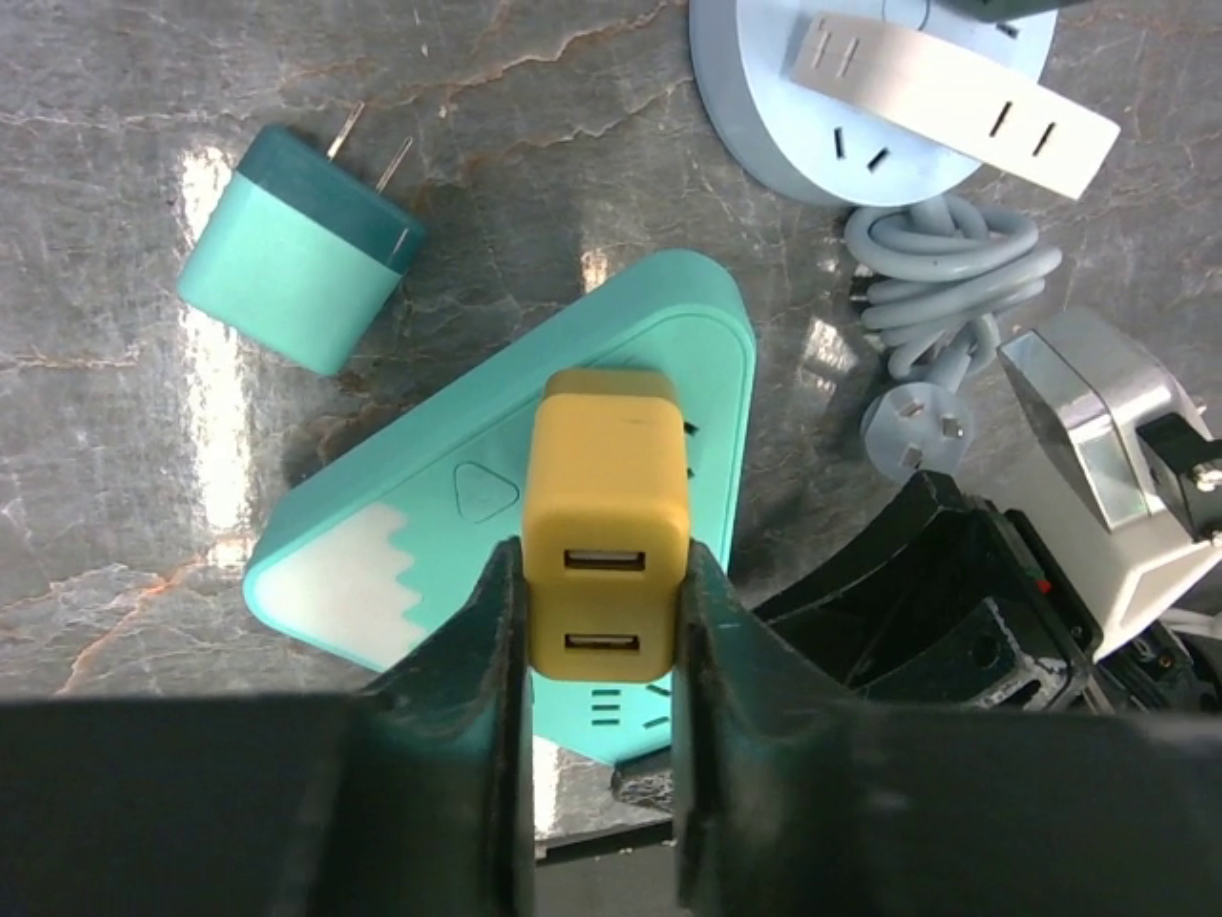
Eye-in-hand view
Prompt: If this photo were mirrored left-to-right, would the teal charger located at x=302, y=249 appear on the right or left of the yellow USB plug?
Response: right

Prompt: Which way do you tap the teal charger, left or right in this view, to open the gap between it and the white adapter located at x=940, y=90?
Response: left

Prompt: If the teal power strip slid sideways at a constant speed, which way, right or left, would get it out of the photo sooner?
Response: left

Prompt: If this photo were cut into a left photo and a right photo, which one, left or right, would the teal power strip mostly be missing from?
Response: right

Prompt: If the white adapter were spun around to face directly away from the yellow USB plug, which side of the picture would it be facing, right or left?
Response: right

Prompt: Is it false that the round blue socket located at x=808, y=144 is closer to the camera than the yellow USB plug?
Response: yes

